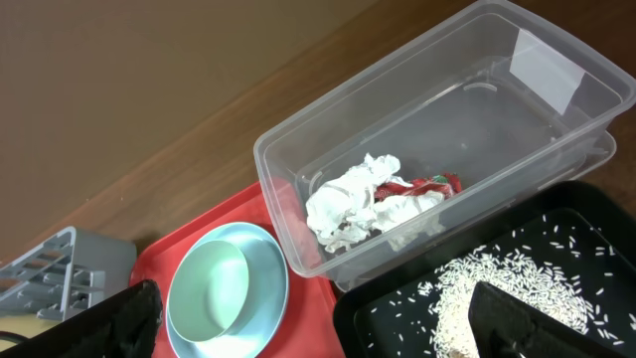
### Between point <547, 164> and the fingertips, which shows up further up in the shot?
point <547, 164>

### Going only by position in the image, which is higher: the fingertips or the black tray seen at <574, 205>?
the black tray seen at <574, 205>

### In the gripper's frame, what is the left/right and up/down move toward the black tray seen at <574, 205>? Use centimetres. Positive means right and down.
24.8, 8.0

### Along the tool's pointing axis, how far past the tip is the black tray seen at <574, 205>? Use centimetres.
19.8

